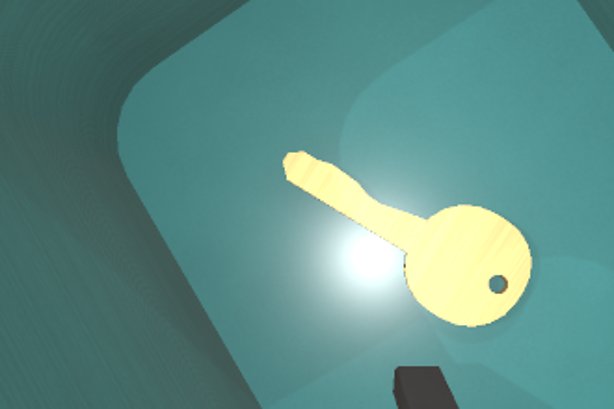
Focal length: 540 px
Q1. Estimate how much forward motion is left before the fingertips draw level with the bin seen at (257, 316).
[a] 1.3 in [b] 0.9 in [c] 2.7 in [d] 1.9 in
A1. b

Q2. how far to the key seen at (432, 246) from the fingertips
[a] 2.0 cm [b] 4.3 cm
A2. b

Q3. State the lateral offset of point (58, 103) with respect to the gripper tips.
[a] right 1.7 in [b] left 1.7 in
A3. b

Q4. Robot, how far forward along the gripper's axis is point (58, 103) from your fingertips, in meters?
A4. 0.022 m

